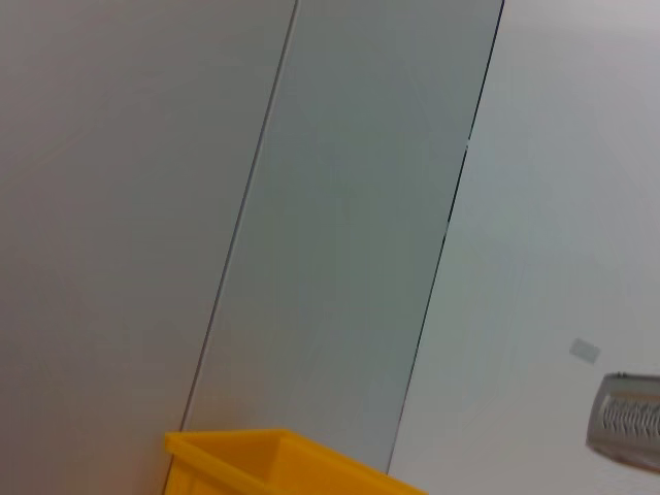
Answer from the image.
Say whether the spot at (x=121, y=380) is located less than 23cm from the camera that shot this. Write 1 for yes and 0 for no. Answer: 0
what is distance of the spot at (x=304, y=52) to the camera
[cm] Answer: It's about 54.3cm away.
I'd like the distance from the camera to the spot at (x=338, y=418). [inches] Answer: Roughly 27.1in from the viewpoint.
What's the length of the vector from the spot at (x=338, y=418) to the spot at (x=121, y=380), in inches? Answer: ~12.2in
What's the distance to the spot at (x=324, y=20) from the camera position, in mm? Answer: Depth: 557mm.
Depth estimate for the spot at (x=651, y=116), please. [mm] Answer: About 750mm.
